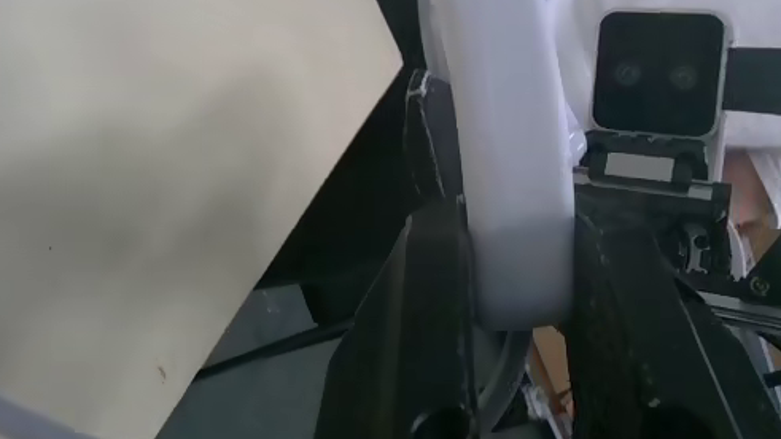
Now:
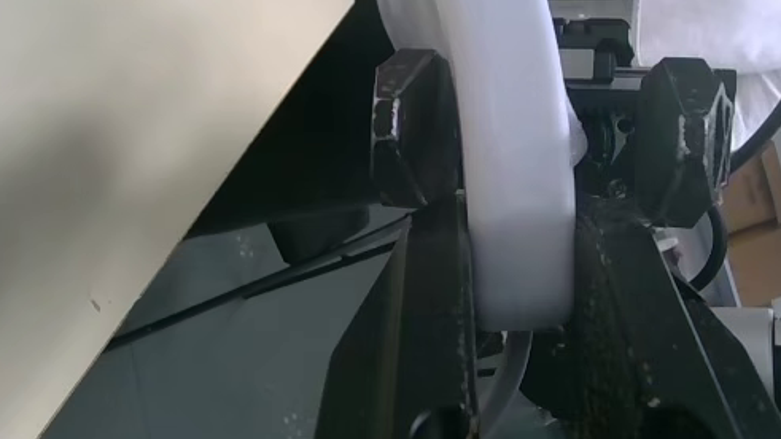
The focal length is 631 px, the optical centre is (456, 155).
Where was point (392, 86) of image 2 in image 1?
moved
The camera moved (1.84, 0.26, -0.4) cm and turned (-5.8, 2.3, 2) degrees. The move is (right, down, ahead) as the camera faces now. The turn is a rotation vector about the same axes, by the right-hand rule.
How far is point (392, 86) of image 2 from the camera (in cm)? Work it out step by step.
Match in image 1: it moved, so can't triangulate
Estimated depth: about 9.8 cm
